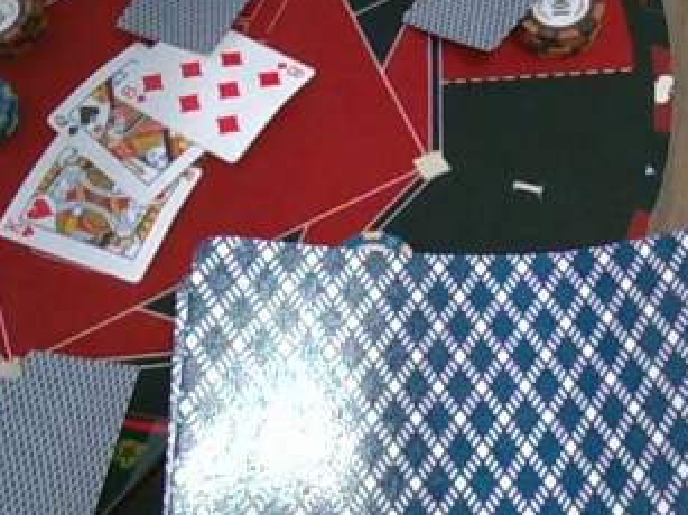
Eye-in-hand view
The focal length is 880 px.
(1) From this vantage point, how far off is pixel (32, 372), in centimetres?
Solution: 39.0
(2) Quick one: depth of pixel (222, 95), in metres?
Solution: 0.443
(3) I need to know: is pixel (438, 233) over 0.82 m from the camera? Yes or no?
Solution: no
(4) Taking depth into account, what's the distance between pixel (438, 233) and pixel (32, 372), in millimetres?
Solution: 179
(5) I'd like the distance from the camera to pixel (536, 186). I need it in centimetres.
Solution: 37.3
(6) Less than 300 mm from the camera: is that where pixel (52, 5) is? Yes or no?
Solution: no
